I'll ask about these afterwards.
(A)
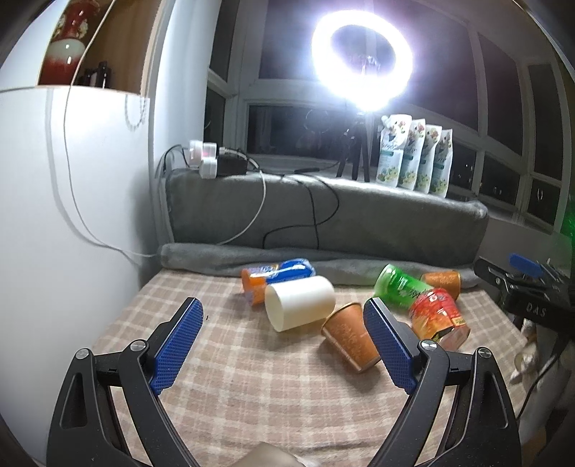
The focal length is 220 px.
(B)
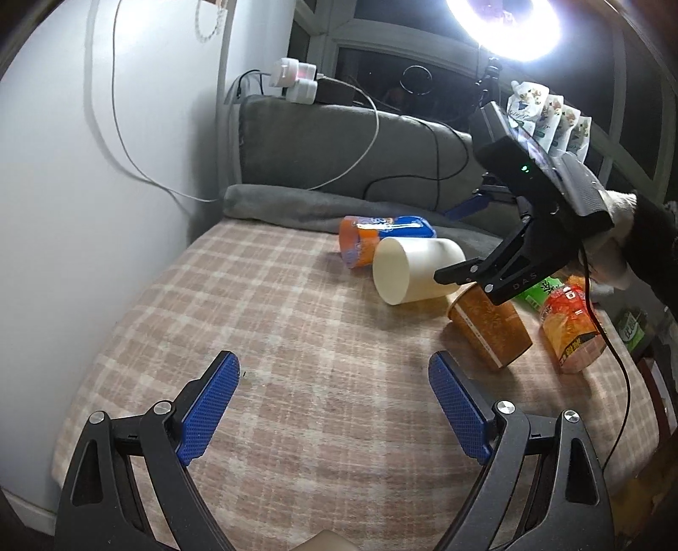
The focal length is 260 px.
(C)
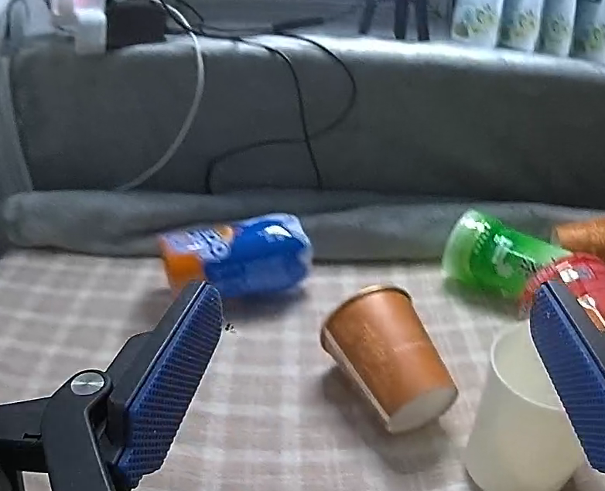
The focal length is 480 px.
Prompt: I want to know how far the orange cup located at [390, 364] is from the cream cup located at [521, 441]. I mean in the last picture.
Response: 96 mm.

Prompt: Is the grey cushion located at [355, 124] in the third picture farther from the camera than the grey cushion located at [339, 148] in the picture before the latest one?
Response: Yes.

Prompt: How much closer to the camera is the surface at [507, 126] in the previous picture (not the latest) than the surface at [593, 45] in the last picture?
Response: 442 mm.

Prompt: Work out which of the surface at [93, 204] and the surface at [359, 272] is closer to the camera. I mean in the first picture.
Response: The surface at [93, 204].

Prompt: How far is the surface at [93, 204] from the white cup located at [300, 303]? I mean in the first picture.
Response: 386 mm.

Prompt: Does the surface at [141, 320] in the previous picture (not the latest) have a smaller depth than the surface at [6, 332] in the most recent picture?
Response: Yes.

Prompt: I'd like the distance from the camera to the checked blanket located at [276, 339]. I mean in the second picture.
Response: 231 mm.

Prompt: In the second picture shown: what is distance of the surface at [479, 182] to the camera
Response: 360 mm.

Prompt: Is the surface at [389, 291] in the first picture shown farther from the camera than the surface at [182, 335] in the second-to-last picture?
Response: Yes.

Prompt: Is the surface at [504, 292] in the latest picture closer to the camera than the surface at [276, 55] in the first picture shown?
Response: Yes.

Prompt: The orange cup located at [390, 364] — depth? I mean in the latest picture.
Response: 285 mm.

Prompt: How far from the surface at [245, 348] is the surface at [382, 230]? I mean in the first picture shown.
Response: 363 mm.

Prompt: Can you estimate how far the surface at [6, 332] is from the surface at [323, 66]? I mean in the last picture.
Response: 383 mm.

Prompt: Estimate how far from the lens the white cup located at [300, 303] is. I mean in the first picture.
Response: 305 mm.

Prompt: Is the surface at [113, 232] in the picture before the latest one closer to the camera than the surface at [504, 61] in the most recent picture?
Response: Yes.

